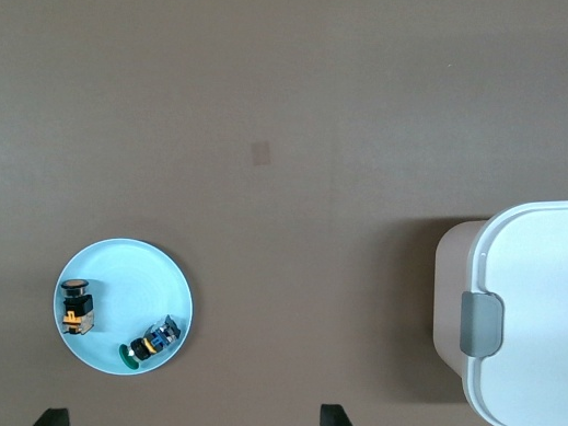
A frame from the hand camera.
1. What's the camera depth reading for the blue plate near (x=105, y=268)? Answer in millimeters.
571 millimeters
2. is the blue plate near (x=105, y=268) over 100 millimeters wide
yes
